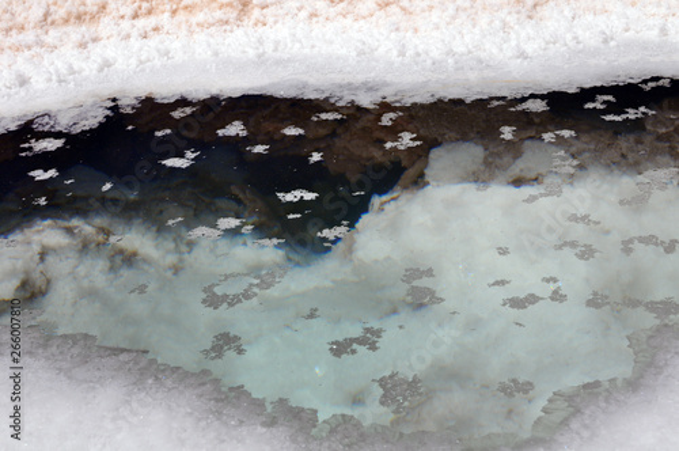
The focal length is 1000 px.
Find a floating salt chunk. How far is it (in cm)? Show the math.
Position in the image: (629, 114)
Edge pixels: (603, 118), (655, 112)
Size in pixels = √((655 − 603)² + (118 − 112)²) = 52 px
True size ≈ 7.5 cm
Depth = focal length × true size / size in pixels = 1000 × 7.5 / 52 = 144.2 cm
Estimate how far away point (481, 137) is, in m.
1.408
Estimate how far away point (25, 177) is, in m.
1.385
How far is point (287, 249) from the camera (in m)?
1.240
